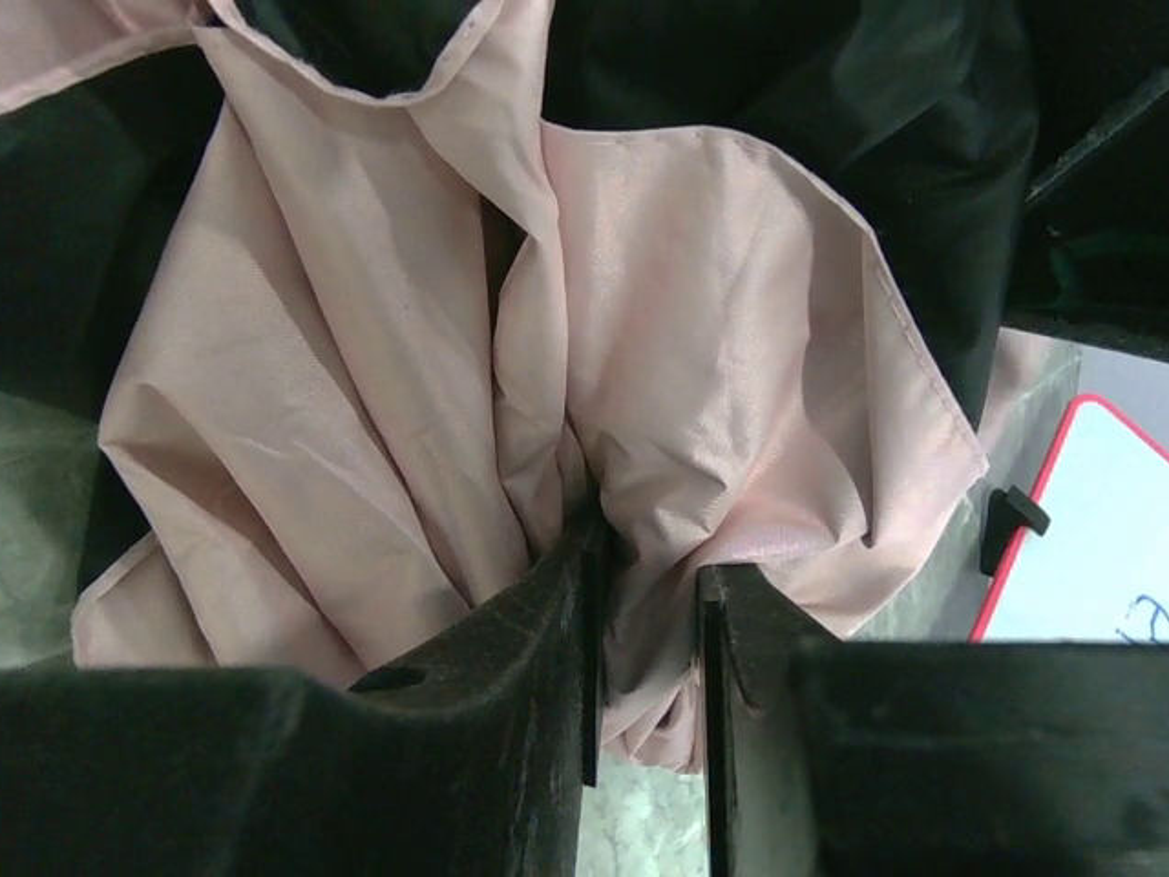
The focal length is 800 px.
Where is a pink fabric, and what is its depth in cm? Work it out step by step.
Position in the image: (369, 410)
Opposite edges: (147, 303), (980, 449)
Apparent span = sqrt((980 - 147)^2 + (449 - 303)^2) = 846 px
Actual span ≈ 11.8 cm
Depth = focal length * actual span / apparent span = 800 * 11.8 / 846 = 11.2 cm
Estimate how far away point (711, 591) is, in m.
0.103
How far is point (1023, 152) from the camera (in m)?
0.102
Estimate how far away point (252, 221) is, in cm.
9.8
